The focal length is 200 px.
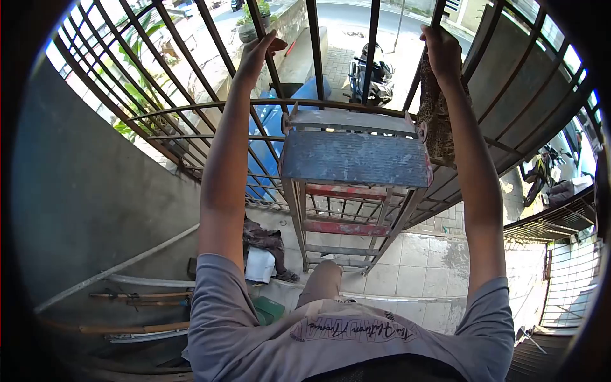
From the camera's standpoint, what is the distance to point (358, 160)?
353mm

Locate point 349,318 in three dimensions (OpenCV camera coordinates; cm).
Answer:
(6.4, 20.7, 27.4)

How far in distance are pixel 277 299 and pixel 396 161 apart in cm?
142.4

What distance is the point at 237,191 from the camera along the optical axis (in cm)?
32.1

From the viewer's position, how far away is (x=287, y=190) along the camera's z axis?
1.295ft

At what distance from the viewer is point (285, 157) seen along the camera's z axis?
14.57 inches

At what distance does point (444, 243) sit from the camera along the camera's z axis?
1504mm

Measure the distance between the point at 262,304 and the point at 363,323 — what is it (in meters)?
1.232

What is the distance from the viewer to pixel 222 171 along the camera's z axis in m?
0.300

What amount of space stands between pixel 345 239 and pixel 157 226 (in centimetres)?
145.9

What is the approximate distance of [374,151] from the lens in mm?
353

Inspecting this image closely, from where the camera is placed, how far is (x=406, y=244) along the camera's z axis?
1.561 meters

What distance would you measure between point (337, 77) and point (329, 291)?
3054 millimetres

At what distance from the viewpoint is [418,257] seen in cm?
148.9

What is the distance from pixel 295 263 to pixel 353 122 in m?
1.418

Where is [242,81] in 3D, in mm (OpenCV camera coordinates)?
(-131, -217, 316)

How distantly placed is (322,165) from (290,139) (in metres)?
0.085

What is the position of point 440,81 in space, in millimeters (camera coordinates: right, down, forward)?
(227, -197, 243)
